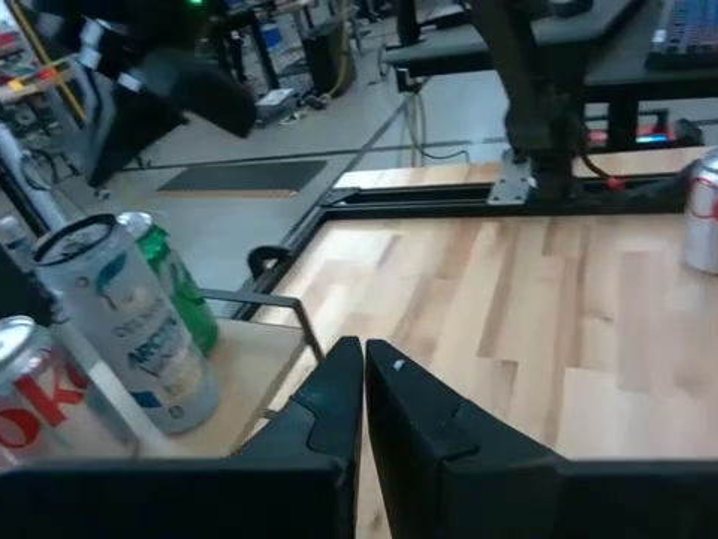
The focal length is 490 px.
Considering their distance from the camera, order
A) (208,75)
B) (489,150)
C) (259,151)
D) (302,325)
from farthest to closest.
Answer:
(259,151) > (489,150) > (302,325) > (208,75)

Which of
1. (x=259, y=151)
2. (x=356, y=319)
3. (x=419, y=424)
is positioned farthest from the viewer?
(x=259, y=151)

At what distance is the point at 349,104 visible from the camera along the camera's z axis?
161.62 inches

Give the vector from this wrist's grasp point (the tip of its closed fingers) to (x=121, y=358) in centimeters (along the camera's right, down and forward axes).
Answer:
(-14.7, 3.5, 17.7)

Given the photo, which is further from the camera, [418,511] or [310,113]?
[310,113]

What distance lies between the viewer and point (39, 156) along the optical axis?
3.315 meters

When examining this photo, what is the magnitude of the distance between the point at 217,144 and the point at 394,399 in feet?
14.581

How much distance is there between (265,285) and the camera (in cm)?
72.2

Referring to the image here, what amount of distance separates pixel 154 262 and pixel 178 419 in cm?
11.4

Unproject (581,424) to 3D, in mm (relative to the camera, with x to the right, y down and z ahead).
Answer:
(193, 135, 437)

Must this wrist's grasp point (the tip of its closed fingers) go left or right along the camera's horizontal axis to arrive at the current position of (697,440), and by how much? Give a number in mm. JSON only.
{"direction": "right", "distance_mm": 267}

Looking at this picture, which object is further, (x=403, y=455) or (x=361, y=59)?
(x=361, y=59)

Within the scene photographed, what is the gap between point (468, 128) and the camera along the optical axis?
3.041 m

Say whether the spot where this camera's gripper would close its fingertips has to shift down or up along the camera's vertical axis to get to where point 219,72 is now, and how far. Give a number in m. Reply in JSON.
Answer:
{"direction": "up", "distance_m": 0.125}

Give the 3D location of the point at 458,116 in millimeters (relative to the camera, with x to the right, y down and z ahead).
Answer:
(642, -1001, 3231)

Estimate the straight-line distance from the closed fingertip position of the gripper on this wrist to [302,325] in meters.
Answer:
0.284

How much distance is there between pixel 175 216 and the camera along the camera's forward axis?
3.154 m

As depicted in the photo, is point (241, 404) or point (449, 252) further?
point (449, 252)

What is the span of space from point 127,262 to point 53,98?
4338 mm

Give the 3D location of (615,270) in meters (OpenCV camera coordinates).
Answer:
(0.295, 0.001, 0.584)

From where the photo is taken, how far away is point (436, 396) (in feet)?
0.251

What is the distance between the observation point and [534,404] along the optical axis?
464 millimetres

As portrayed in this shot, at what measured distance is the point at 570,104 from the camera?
2.088ft

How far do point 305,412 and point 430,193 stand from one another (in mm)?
768

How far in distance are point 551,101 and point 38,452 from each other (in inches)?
24.74

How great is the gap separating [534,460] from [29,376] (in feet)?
0.948

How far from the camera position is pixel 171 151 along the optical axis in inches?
173.13
